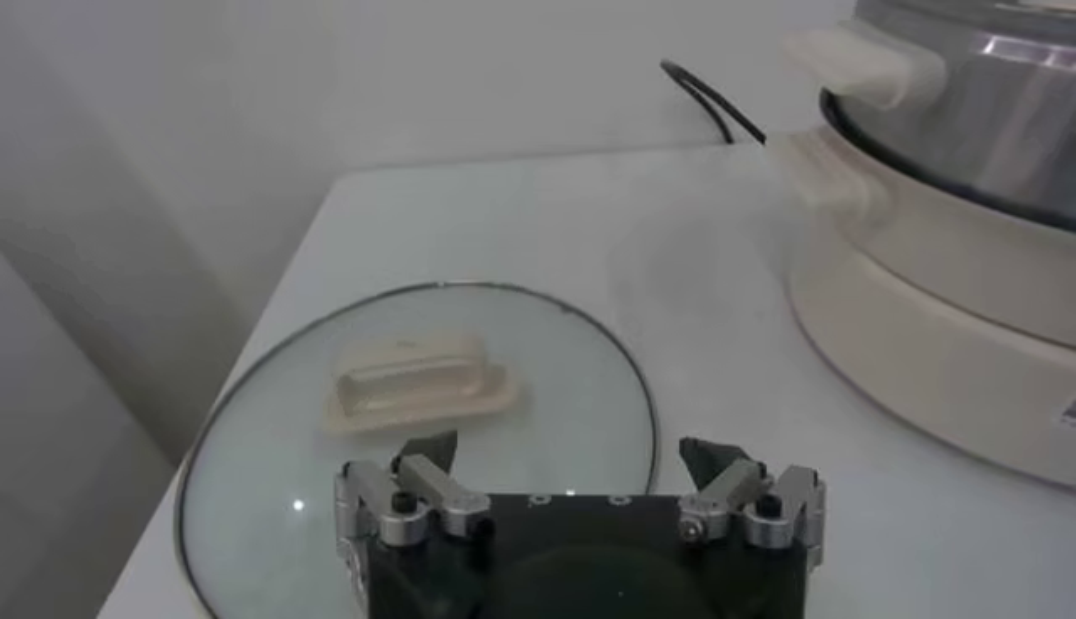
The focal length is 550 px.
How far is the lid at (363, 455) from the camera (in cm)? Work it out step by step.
Physical size ~ 28.8 cm
Edges: (176, 535), (620, 346)
Size in pixels = sqrt((620 - 176)**2 + (535 - 346)**2) = 483 px
Distance = focal length * physical size / size in pixels = 550 * 28.8 / 483 = 32.8 cm
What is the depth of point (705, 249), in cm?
48.0
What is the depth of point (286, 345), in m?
0.409
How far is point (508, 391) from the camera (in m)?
0.327
